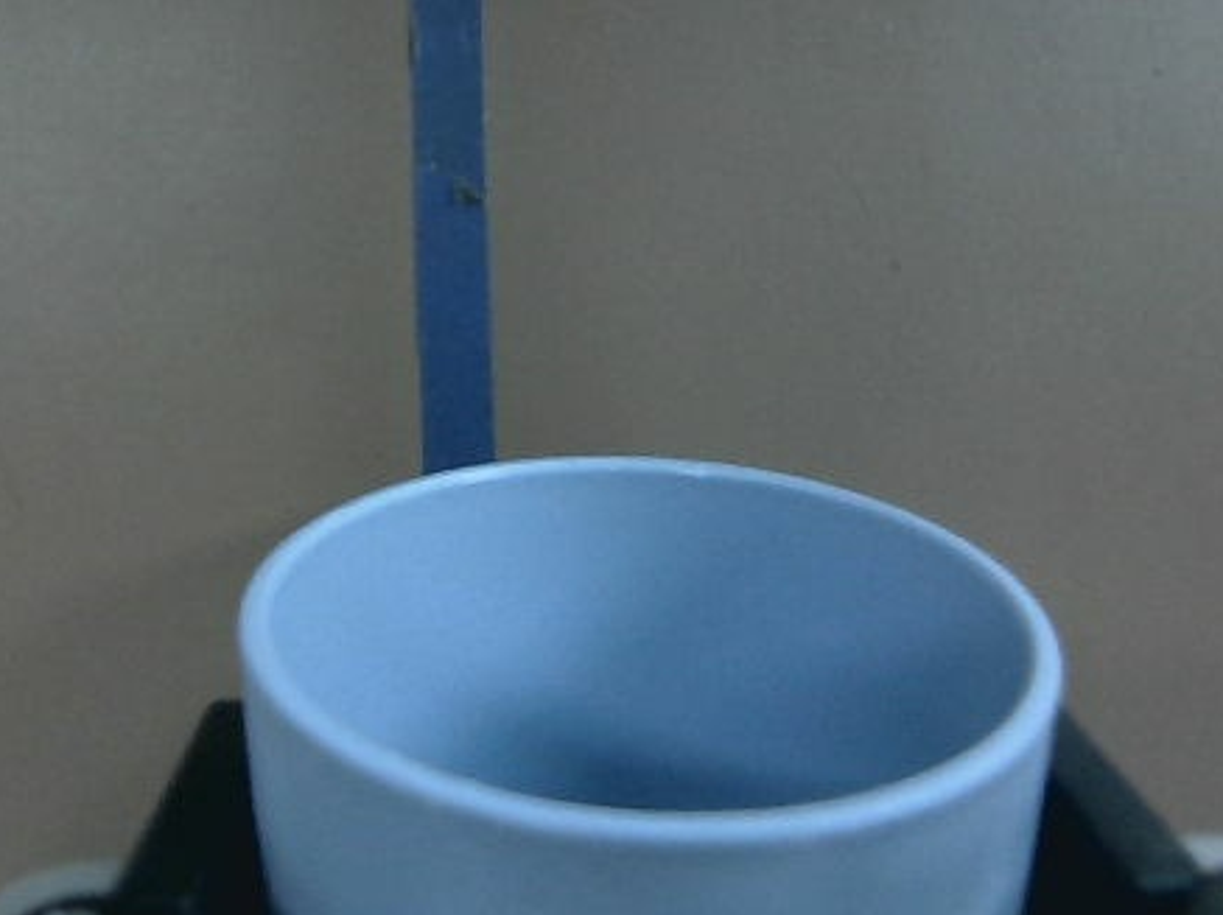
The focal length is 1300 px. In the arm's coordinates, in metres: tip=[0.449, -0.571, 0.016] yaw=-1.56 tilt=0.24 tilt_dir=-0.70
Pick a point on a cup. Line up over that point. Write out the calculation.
Cup: at (572, 698)
Where the gripper would land: (623, 737)
Error right in the image ~ -0.006 m
Error up in the image ~ 0.005 m
Image right, in the arm's axes = (cos(yaw), sin(yaw)) = (cos(-1.56), sin(-1.56)) = (0.011, -1.000)
Image up, in the arm's axes = (-sin(yaw), cos(yaw)) = (1.000, 0.011)
Move = error right * image right + error up * image up = -0.006 * (0.011, -1.000) + 0.005 * (1.000, 0.011) = (0.005, 0.006) m
Goal = tip + move = (0.449, -0.571) + (0.005, 0.006) = (0.454, -0.565) m
Length of the move = sqrt(0.005**2 + 0.006**2) = 0.008 m
Already lined up (within 0.02 m)? 0.008 < 0.02, so yes
